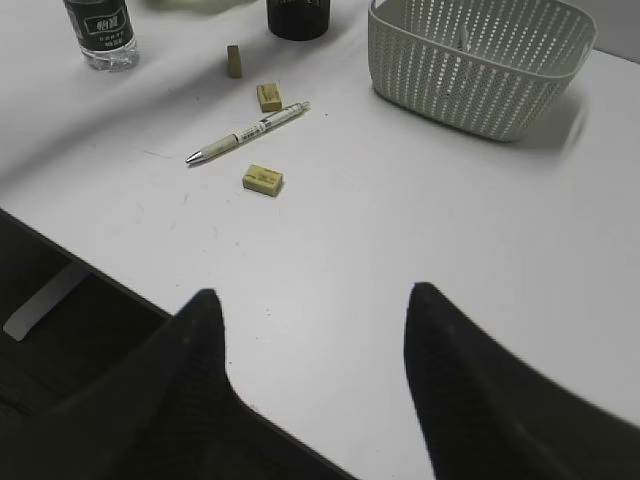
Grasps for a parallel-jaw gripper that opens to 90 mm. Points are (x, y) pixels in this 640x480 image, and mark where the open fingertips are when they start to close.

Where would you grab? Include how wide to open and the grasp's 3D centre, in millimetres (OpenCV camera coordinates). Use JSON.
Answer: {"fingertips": [[219, 68], [250, 65]], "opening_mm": 34, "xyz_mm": [-97, -172, 550]}

